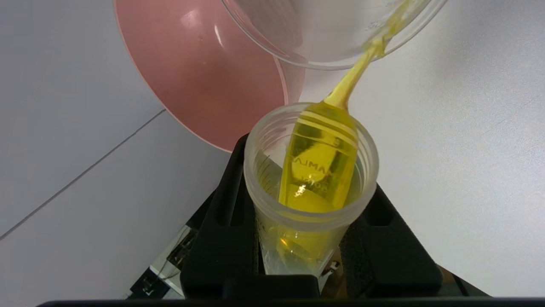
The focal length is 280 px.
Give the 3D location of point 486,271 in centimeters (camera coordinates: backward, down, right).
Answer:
(-28.2, 12.4, 22.5)

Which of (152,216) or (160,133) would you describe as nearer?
(160,133)

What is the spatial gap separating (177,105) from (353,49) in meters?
0.158

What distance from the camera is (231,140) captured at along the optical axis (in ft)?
0.797

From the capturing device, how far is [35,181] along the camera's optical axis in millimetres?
279

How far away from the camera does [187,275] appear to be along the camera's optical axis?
0.066 metres

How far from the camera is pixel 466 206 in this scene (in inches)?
9.43

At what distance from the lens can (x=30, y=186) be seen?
27.6 cm

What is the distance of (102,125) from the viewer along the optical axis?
317mm

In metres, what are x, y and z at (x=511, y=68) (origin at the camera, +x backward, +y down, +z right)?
(-0.157, -0.048, 0.140)

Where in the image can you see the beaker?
[323,38]

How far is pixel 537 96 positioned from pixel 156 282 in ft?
8.197

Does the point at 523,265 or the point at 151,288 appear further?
the point at 151,288

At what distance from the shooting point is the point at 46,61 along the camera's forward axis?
232 mm

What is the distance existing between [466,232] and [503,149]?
0.358 feet

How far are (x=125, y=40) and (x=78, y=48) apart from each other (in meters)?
0.073

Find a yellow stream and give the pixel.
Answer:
[354,76]

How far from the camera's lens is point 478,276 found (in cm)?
29.3

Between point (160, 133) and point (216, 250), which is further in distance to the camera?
point (160, 133)
